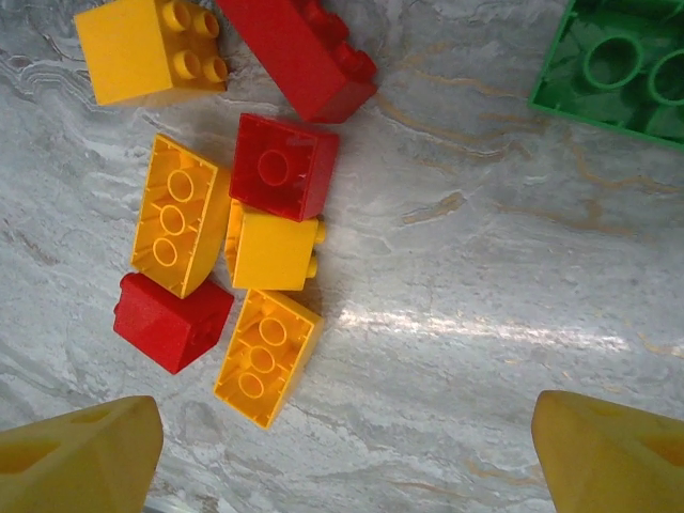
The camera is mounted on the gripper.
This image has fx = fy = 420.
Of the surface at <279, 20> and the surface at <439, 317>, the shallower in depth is the surface at <279, 20>.
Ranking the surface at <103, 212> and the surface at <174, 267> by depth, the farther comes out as the surface at <103, 212>.
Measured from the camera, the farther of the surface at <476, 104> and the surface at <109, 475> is the surface at <476, 104>.
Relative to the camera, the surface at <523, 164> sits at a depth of 0.141 m.
